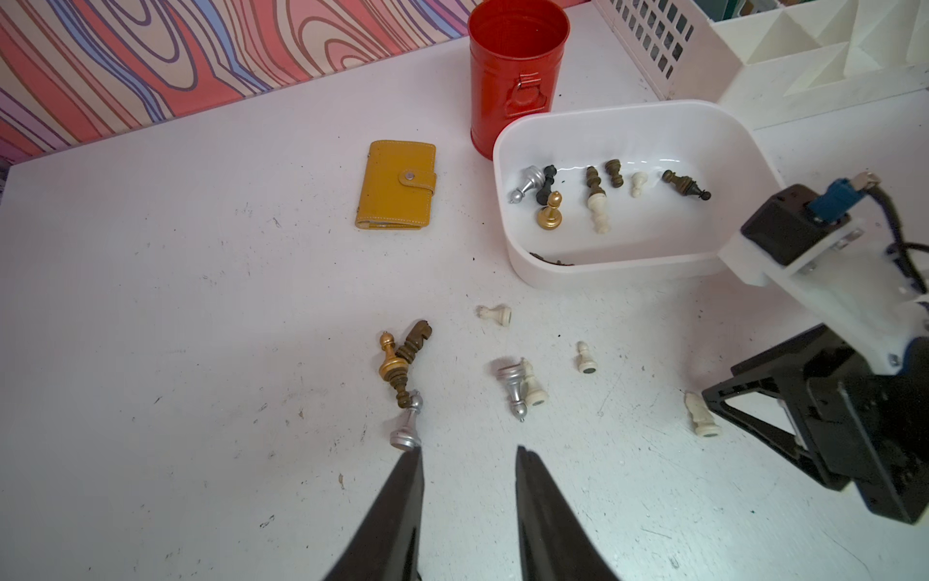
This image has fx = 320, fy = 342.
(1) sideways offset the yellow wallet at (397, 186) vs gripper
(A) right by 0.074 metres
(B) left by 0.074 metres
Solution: (B) left by 0.074 metres
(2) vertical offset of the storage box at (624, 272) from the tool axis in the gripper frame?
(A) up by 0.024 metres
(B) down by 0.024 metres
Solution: (B) down by 0.024 metres
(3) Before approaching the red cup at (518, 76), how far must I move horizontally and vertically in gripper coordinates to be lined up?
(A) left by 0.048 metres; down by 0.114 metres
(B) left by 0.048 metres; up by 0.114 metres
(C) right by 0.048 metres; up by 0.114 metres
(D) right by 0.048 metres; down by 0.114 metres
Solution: (C) right by 0.048 metres; up by 0.114 metres
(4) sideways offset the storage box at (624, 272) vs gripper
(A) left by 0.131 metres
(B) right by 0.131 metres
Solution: (B) right by 0.131 metres
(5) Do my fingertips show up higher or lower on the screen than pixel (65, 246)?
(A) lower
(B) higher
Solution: (A) lower
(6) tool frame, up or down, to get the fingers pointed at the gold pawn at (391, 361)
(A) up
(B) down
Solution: (B) down
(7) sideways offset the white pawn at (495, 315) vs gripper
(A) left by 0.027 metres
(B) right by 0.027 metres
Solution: (B) right by 0.027 metres
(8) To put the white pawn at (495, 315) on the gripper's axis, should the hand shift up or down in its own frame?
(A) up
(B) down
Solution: (B) down
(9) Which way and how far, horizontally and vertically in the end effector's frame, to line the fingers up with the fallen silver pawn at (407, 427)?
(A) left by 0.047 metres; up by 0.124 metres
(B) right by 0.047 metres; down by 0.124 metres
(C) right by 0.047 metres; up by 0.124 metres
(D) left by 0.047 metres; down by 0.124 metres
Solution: (D) left by 0.047 metres; down by 0.124 metres
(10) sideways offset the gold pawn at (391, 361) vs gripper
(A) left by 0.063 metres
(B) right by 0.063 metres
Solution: (A) left by 0.063 metres
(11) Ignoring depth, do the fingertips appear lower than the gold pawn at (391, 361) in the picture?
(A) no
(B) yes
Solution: (B) yes
